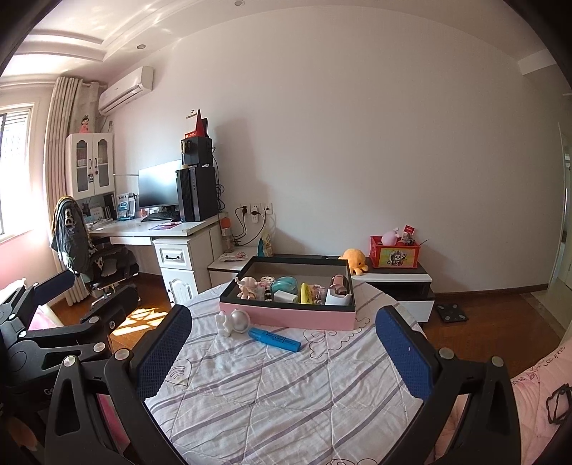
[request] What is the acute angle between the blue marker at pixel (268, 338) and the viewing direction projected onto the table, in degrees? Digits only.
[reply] 68
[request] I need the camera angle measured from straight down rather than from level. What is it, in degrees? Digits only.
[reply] 75
